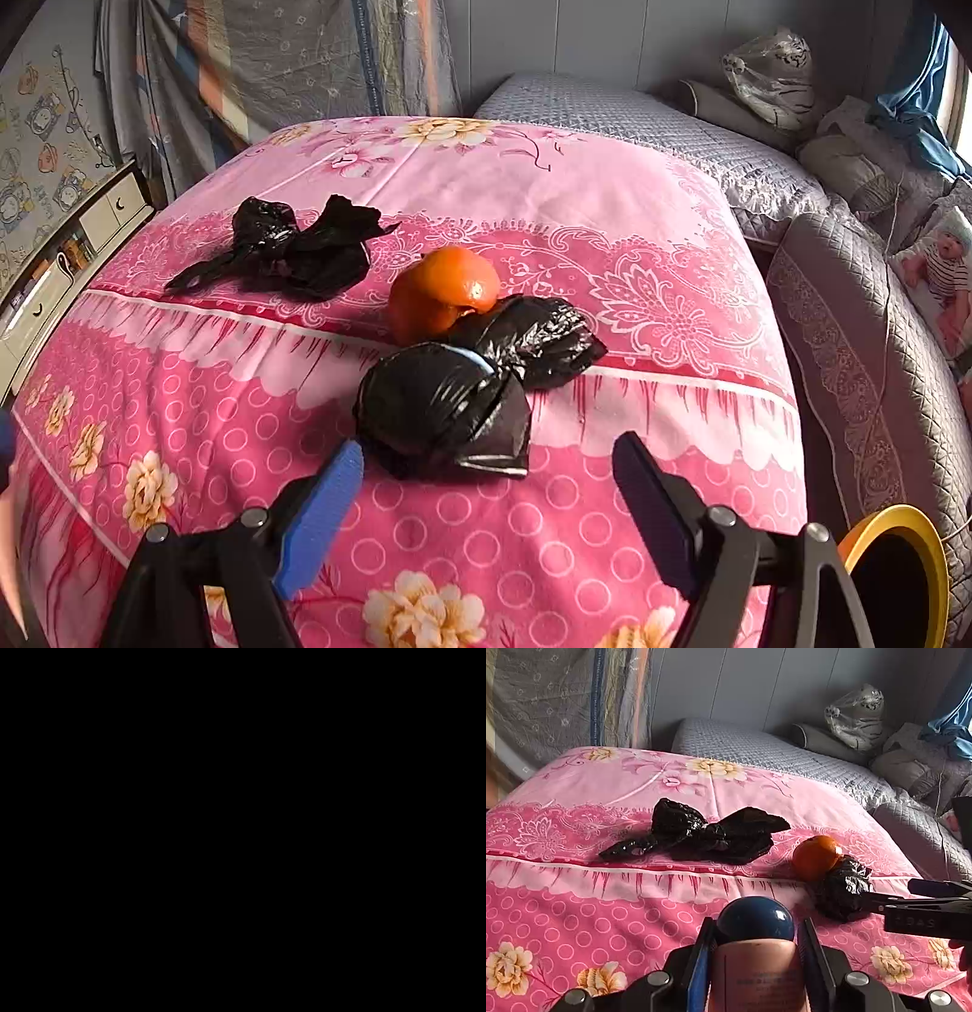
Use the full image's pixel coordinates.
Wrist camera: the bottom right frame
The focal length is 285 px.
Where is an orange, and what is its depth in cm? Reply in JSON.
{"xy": [816, 856], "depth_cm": 32.9}
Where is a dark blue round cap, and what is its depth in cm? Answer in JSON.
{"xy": [756, 919], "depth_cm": 10.7}
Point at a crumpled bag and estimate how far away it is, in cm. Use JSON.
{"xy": [839, 891], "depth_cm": 28.2}
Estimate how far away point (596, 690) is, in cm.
103.5
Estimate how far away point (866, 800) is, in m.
1.28
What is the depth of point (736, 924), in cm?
10.7
